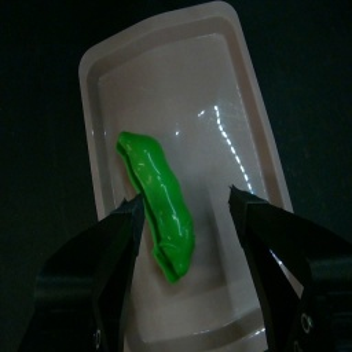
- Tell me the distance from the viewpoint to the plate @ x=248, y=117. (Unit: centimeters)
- About 18.6 centimeters.
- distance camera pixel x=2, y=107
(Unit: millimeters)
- I'd estimate 200 millimeters.
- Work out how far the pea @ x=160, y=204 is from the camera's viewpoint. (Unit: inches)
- The depth is 5.7 inches.
